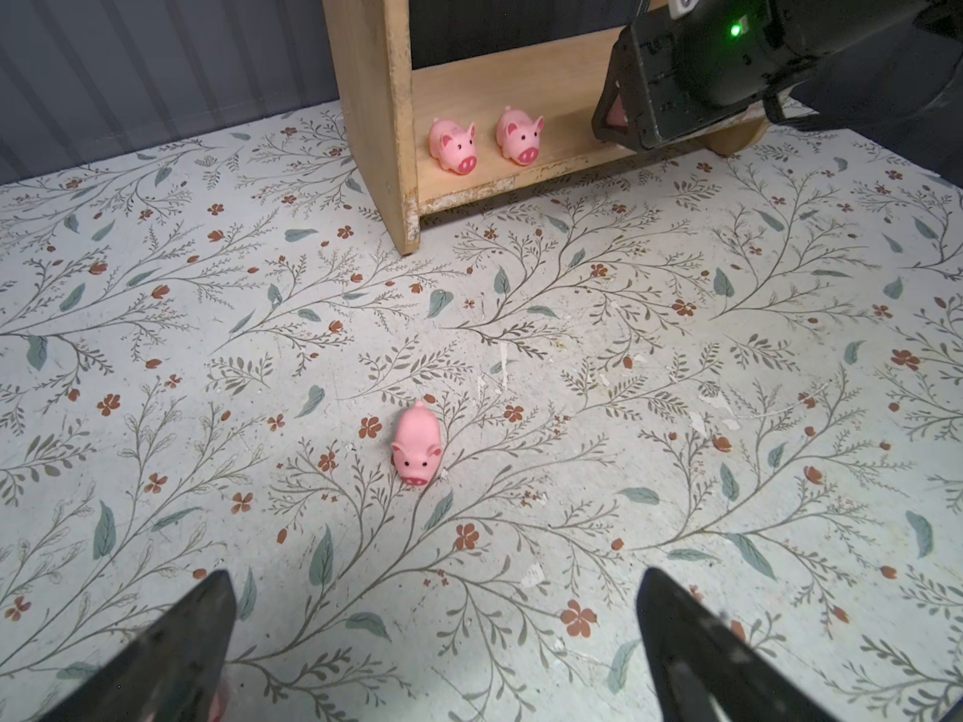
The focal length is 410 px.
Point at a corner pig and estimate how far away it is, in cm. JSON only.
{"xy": [452, 141], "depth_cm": 32.1}
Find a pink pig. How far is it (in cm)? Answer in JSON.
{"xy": [516, 131], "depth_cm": 33.0}
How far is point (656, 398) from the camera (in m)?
0.30
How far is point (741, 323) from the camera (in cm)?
33.7
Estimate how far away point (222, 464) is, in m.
0.28
